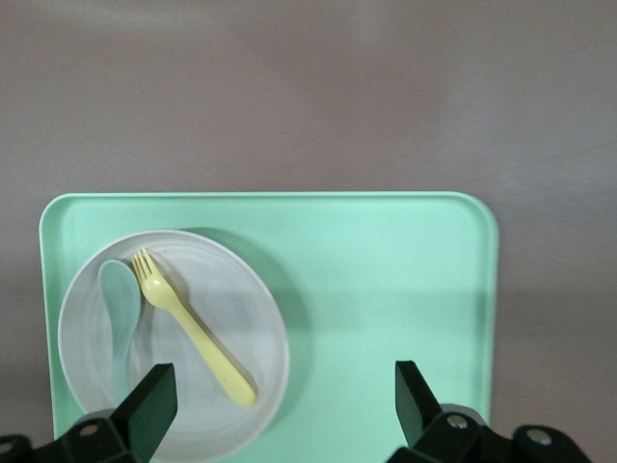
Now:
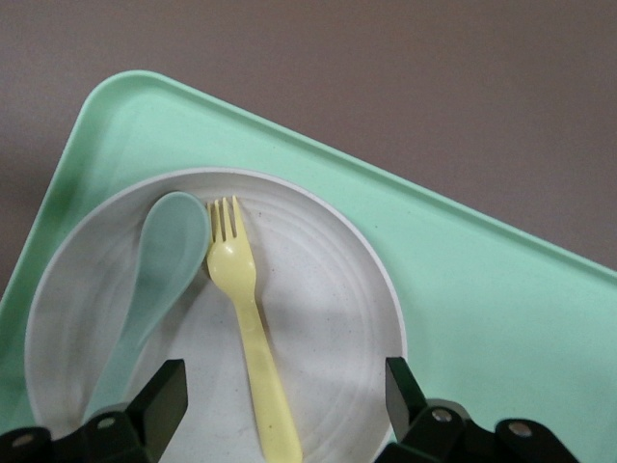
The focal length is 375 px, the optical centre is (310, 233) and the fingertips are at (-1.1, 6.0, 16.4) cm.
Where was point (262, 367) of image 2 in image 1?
[206, 345]
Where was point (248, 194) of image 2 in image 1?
[151, 243]
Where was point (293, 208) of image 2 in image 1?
[180, 241]
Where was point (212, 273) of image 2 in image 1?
[150, 300]
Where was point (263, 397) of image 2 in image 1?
[213, 363]
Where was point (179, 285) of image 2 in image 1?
[134, 315]
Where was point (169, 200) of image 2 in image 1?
[104, 268]
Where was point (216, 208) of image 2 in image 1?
[136, 260]
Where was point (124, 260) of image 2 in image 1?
[102, 313]
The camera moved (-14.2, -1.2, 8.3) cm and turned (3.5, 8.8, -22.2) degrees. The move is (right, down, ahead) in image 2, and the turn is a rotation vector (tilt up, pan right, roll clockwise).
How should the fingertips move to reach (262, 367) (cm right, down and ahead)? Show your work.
Match in image 1: (206, 345)
Lens distortion: small
With the camera's turn undone = (206, 345) rotated by (-3.5, -8.8, 22.2) degrees = (96, 315)
Parallax in x = 96 - 262 = -166 px
Pixels from centre = 96 - 310 = -214 px
Depth = (focal length · move right - pixels from centre · move ahead) / parallax = (375 · (-14.2) - (-214) · 8.3) / (-166) = (-5325 - (-1776.2)) / (-166) = -3548.8 / (-166) = 21.4 cm
Right of the camera = (x - centre x) · depth / focal length = (262 - 310) · 21.4 / 375 = -2.7 cm
Down from the camera = (y - centre y) · depth / focal length = (367 - 233) · 21.4 / 375 = 7.6 cm
From the fingertips = (right, down, depth) - fingertips = (-2.7, 7.6, 21.4) - (-1.1, 6.0, 16.4) = (-1.6, 1.6, 5.0) cm
Between the fingers? no
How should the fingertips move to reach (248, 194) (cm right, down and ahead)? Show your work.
Match in image 1: (151, 243)
Lens distortion: small
With the camera's turn undone = (151, 243) rotated by (-3.5, -8.8, 22.2) degrees = (84, 190)
Parallax in x = 84 - 248 = -164 px
Pixels from centre = 84 - 310 = -226 px
Depth = (focal length · move right - pixels from centre · move ahead) / parallax = (375 · (-14.2) - (-226) · 8.3) / (-164) = (-5325 - (-1875.8)) / (-164) = -3449.2 / (-164) = 21.0 cm
Right of the camera = (x - centre x) · depth / focal length = (248 - 310) · 21.0 / 375 = -3.5 cm
Down from the camera = (y - centre y) · depth / focal length = (194 - 233) · 21.0 / 375 = -2.2 cm
From the fingertips = (right, down, depth) - fingertips = (-3.5, -2.2, 21.0) - (-1.1, 6.0, 16.4) = (-2.4, -8.2, 4.6) cm
Between the fingers? no
